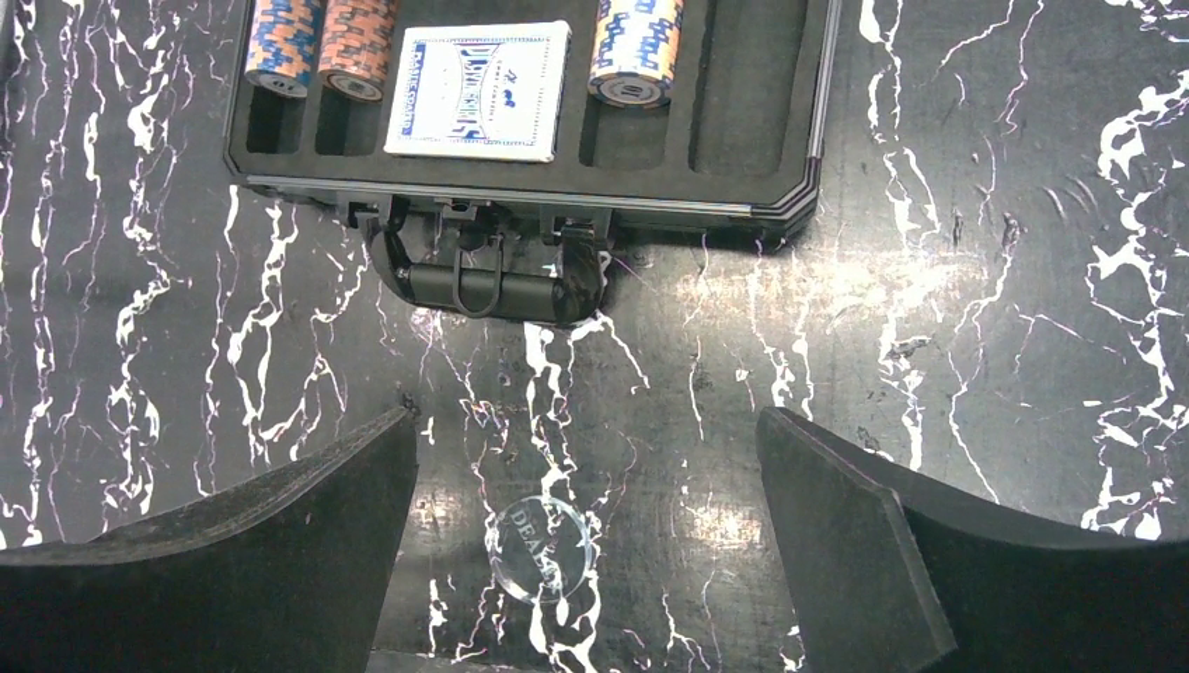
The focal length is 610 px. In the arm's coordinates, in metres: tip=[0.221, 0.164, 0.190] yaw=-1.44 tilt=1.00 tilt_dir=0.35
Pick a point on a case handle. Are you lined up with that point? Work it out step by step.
Case handle: at (483, 288)
Going straight down, the gripper lands at: (688, 405)
Gap right in the image ≈ -0.105 m
Gap up in the image ≈ 0.064 m
Image right, in the arm's axes = (cos(yaw), sin(yaw)) = (cos(-1.44), sin(-1.44)) = (0.130, -0.991)
Image up, in the arm's axes = (-sin(yaw), cos(yaw)) = (0.991, 0.130)
Move = gap right × image right + gap up × image up = -0.105 × (0.130, -0.991) + 0.064 × (0.991, 0.130) = (0.050, 0.112) m
Goal = tip + move = (0.221, 0.164) + (0.050, 0.112) = (0.271, 0.276) m
Length of the move = √(0.050² + 0.112²) = 0.123 m
Lined up (within 0.02 m)? 0.123 ≥ 0.02, so no
